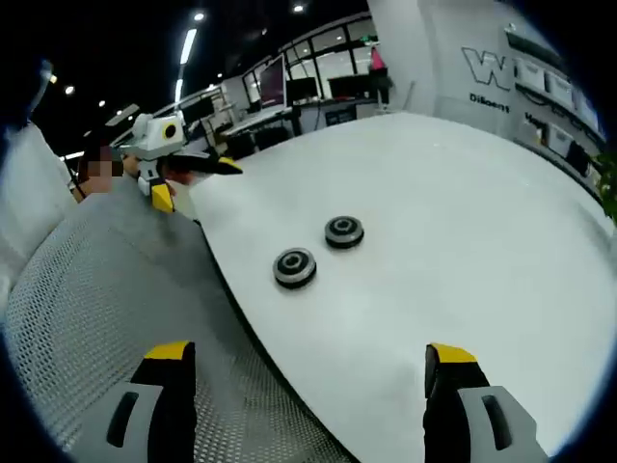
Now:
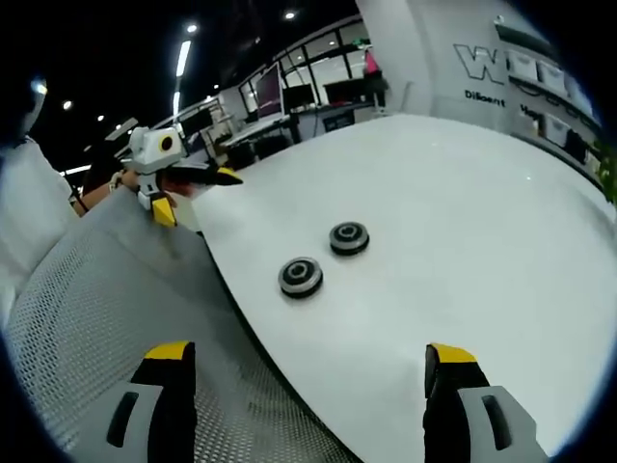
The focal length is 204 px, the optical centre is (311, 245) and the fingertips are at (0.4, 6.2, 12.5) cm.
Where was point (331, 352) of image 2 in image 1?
[323, 345]
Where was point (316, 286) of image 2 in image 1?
[309, 277]
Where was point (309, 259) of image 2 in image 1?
[304, 251]
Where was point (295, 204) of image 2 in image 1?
[292, 196]
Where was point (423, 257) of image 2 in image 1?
[418, 255]
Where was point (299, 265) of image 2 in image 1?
[293, 256]
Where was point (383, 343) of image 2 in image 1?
[376, 340]
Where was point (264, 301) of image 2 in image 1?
[258, 290]
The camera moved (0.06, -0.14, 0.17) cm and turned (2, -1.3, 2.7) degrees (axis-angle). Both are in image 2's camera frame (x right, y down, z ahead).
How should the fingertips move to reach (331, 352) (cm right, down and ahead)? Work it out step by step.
Match in image 1: (323, 345)
Lens distortion: small
Corrected for the turn = (323, 345) rotated by (-2, 1.3, -2.7) degrees = (333, 353)
Parallax in x = 333 − 331 = 2 px, too small to triangulate
Depth by eye ≈ 14.3 cm
Right of the camera ≈ 1.6 cm
Down from the camera ≈ 8.3 cm
Offset = (right, down, depth) − fingertips = (1.6, 8.3, 14.3) − (0.4, 6.2, 12.5) = (1.2, 2.1, 1.8) cm
Between the fingers? no
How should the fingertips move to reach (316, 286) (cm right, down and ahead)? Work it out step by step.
Match in image 1: (309, 277)
Lens distortion: small
Corrected for the turn = (309, 277) rotated by (-2, 1.3, -2.7) degrees = (315, 284)
Parallax in y = 284 − 286 = -2 px, too small to triangulate
Depth by eye ≈ 18.2 cm
Right of the camera = (x − centre x) × depth ÷ focal length = (316 − 311) × 18.2 ÷ 204 = 0.4 cm
Down from the camera = (y − centre y) × depth ÷ focal length = (286 − 245) × 18.2 ÷ 204 = 3.7 cm
Offset = (right, down, depth) − fingertips = (0.4, 3.7, 18.2) − (0.4, 6.2, 12.5) = (0.0, -2.5, 5.7) cm
Between the fingers? no
